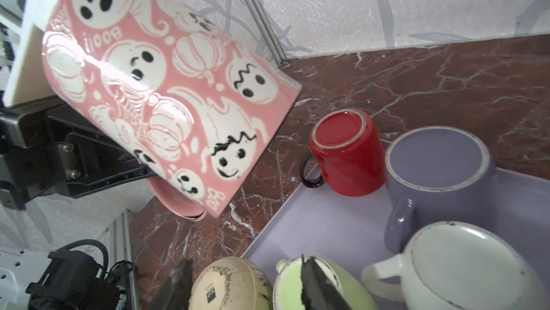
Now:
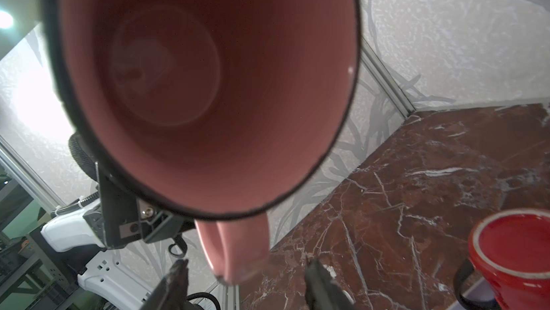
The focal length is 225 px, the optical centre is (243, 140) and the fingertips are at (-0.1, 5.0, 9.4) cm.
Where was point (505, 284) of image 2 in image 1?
[326, 157]
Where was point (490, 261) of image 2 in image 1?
[320, 145]
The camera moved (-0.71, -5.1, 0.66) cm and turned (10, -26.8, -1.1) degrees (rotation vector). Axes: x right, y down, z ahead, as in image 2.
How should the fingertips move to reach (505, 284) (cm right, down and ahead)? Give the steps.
In image 1: (326, 157)
Lens distortion: small, but non-square pixels can throw off triangulation
Depth ≈ 19.8 cm
Right of the camera ≈ 23.2 cm
Down from the camera ≈ 11.9 cm
From the fingertips = (right, down, depth) − fingertips = (23.2, 11.9, 19.8) − (-0.1, 5.0, 9.4) = (23.3, 6.9, 10.4) cm
Between the fingers? no
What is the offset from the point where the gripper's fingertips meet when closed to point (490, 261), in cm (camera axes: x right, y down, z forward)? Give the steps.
In image 1: (320, 145)
Lens distortion: small, but non-square pixels can throw off triangulation
Depth ≈ 21.1 cm
Right of the camera ≈ 23.3 cm
Down from the camera ≈ 10.6 cm
From the fingertips = (right, down, depth) − fingertips = (23.3, 10.6, 21.1) − (-0.1, 5.0, 9.4) = (23.4, 5.6, 11.7) cm
Between the fingers? no
